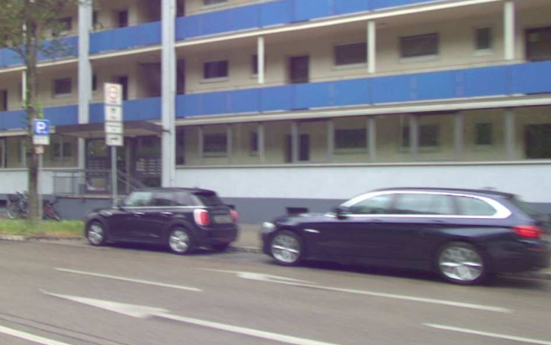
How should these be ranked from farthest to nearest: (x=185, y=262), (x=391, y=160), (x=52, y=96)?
(x=52, y=96), (x=391, y=160), (x=185, y=262)

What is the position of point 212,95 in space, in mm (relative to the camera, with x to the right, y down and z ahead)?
(-2113, -2484, 19162)

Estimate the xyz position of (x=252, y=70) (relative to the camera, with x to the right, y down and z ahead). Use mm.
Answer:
(-834, -3448, 20218)

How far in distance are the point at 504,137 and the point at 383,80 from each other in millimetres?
3538

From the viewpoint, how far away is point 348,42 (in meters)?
18.9

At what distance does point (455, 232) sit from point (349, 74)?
33.2 ft

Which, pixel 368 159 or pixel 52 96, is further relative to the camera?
pixel 52 96

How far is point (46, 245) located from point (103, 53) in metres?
9.47

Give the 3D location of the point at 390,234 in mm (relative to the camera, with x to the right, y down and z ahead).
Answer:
(1808, 979, 9872)

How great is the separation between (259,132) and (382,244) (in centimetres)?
915

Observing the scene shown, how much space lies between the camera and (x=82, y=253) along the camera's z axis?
12.1 meters

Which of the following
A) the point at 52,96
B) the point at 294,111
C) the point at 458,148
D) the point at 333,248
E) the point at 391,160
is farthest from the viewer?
the point at 52,96

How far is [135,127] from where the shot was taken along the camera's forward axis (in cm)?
1825

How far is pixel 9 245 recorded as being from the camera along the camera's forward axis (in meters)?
14.0

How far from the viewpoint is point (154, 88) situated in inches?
910

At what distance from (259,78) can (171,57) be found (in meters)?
3.10

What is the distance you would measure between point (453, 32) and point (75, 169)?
579 inches

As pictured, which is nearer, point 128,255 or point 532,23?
point 128,255

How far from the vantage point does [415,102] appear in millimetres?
17980

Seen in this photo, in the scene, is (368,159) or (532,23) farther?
(368,159)

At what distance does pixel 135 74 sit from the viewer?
72.0ft

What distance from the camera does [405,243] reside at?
32.0ft

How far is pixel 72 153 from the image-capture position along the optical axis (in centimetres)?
2303
